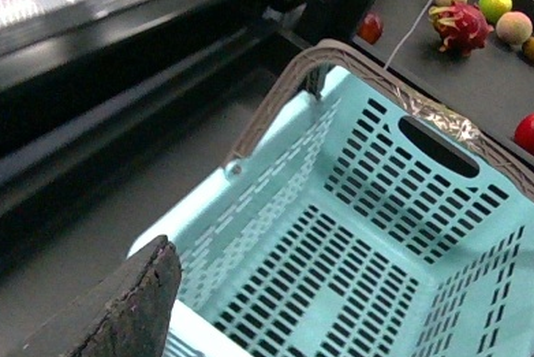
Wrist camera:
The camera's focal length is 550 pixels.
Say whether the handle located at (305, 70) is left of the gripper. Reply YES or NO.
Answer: YES.
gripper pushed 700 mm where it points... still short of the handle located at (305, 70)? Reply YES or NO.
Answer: NO.
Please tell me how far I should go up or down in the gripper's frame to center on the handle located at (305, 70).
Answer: 89 mm down.
